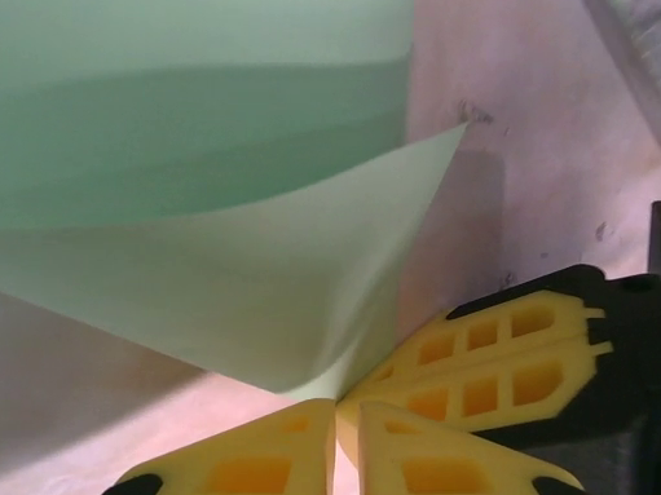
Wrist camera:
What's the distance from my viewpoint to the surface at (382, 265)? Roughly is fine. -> Roughly 12 centimetres
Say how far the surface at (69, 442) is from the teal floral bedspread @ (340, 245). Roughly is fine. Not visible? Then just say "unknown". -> unknown
